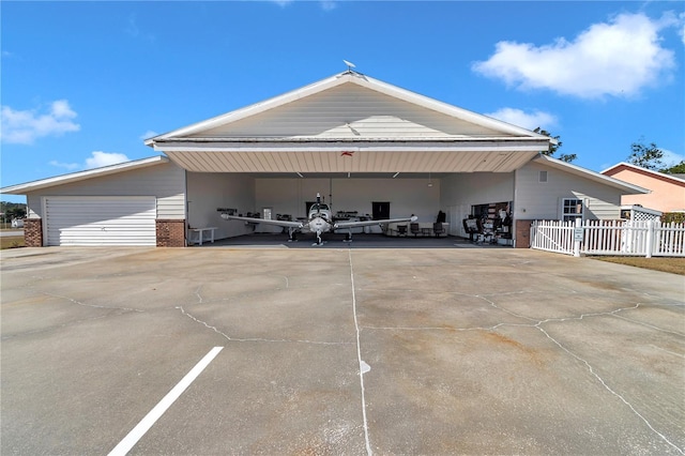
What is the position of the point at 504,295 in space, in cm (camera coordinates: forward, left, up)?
(602, -322, -135)

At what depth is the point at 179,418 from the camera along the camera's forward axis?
2.42 meters

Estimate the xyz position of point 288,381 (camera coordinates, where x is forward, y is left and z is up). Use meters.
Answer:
(2.94, 0.52, -1.49)

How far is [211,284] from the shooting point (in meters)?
7.04

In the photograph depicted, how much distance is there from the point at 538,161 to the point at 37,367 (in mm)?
17226

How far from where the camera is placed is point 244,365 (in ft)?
10.7

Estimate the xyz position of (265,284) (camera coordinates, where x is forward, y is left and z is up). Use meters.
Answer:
(7.05, 1.78, -1.31)

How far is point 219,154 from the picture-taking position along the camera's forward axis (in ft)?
45.0

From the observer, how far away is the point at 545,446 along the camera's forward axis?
210 cm

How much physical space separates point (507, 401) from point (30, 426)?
3845 mm

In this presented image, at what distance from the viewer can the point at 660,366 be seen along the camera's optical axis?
3240 millimetres

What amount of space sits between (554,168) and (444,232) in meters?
8.70

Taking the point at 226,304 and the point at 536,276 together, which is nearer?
the point at 226,304

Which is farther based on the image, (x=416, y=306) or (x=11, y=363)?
(x=416, y=306)

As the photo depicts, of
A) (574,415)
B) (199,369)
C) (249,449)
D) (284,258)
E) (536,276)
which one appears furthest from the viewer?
(284,258)

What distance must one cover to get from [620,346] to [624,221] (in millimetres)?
13108

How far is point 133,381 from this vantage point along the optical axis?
2957mm

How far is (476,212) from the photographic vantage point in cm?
1948

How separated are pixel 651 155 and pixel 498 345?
6503 cm

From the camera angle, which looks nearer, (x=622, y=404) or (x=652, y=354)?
(x=622, y=404)

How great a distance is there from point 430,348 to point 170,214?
578 inches

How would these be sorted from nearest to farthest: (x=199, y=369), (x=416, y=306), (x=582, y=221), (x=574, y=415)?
(x=574, y=415) → (x=199, y=369) → (x=416, y=306) → (x=582, y=221)

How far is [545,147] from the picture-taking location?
13062 millimetres
